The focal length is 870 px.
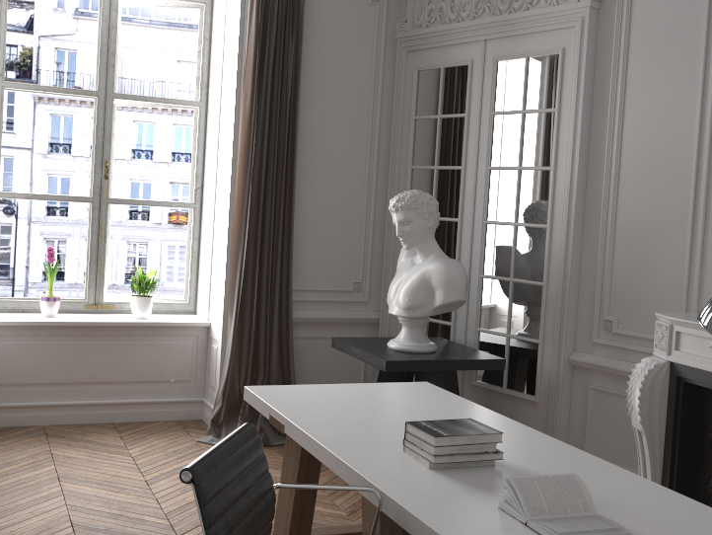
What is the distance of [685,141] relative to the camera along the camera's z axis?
445 centimetres

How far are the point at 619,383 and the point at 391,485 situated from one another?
2529 millimetres

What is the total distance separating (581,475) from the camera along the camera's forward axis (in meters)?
2.82

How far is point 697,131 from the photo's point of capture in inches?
173

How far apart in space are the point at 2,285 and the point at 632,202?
20.5 feet

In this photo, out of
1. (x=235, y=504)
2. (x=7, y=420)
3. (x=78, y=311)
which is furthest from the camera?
(x=78, y=311)

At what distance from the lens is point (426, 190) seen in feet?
19.0

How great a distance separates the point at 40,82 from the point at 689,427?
6.87 meters

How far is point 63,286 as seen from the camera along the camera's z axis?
344 inches

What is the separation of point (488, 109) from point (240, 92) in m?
1.61

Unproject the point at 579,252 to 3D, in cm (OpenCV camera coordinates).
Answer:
(125, -9, 492)

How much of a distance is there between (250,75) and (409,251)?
1561mm

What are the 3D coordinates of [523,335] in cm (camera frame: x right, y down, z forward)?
(98, 40, 518)

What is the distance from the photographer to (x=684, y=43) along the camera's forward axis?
445 cm

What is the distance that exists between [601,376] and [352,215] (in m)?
2.07

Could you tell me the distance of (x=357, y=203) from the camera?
19.9 ft

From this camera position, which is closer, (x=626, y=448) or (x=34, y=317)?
(x=626, y=448)

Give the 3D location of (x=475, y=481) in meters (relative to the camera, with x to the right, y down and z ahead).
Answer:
(0.36, 0.65, 2.68)

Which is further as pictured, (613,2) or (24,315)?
(24,315)

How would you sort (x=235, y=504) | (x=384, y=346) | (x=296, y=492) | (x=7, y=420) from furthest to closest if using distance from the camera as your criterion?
(x=7, y=420)
(x=384, y=346)
(x=296, y=492)
(x=235, y=504)

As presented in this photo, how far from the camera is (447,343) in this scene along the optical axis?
5.40 metres

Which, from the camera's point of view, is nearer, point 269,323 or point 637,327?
point 637,327

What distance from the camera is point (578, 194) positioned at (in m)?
4.87
